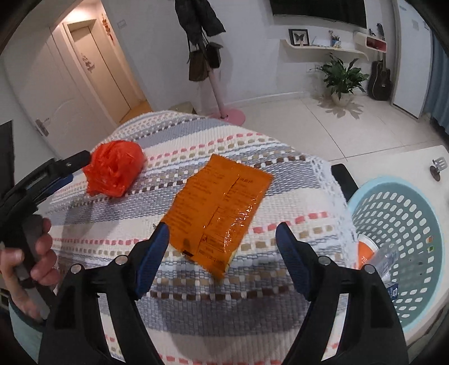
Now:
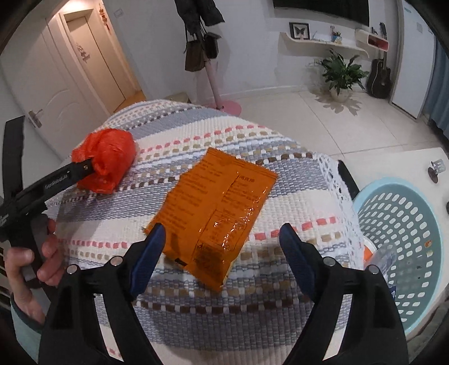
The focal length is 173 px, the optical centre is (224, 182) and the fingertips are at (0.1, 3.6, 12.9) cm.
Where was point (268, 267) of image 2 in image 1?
[265, 257]
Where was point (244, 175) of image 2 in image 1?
[243, 177]
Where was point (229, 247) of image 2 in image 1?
[230, 239]
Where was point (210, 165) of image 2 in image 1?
[214, 169]
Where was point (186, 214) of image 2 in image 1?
[193, 212]
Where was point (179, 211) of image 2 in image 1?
[186, 209]
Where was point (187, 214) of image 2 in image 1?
[193, 211]
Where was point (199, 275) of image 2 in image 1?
[204, 264]
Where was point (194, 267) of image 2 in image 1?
[200, 257]
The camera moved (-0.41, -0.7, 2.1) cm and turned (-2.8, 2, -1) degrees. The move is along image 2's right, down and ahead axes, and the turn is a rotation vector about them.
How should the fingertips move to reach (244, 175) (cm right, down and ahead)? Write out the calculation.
Match in image 1: (243, 177)
Lens distortion: small
Without the rotation = (243, 177) rotated by (2.8, -2, 1) degrees = (237, 169)
Parallax in x = 237 - 244 = -7 px, too small to triangulate
Depth: about 15.2 cm
Right of the camera = (x - centre x) * depth / focal length = (244 - 224) * 15.2 / 173 = 1.8 cm
Down from the camera = (y - centre y) * depth / focal length = (175 - 182) * 15.2 / 173 = -0.6 cm
Offset = (right, down, depth) - fingertips = (1.8, -0.6, 15.2) - (0.1, 3.6, 12.9) = (1.7, -4.2, 2.3) cm
Between the fingers? no
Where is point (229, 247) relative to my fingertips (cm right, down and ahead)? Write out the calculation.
Match in image 1: (230, 239)
Lens distortion: too large to triangulate
Depth: about 12.1 cm
Right of the camera: about 0.4 cm
Down from the camera: about 4.8 cm
Offset = (right, down, depth) - fingertips = (0.4, 4.8, 12.1) - (0.1, 3.6, 12.9) = (0.3, 1.2, -0.8) cm
Between the fingers? yes
